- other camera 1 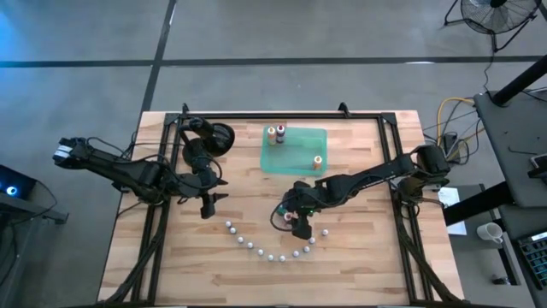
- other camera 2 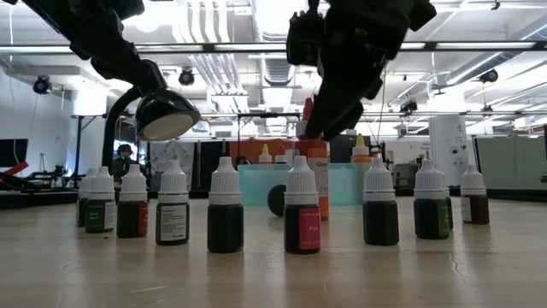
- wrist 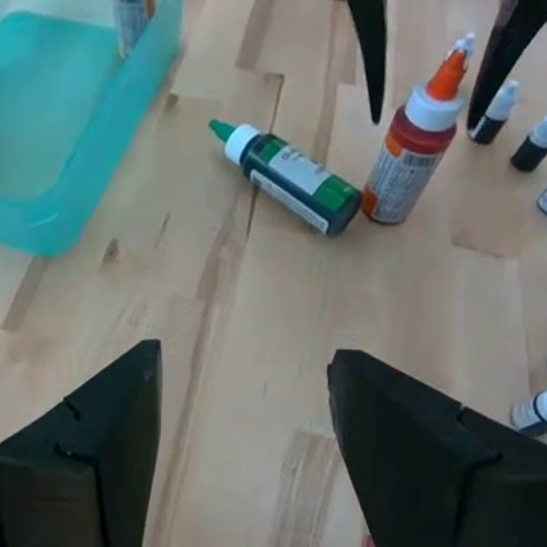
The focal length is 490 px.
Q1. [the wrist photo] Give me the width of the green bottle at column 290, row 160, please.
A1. 3.3 cm

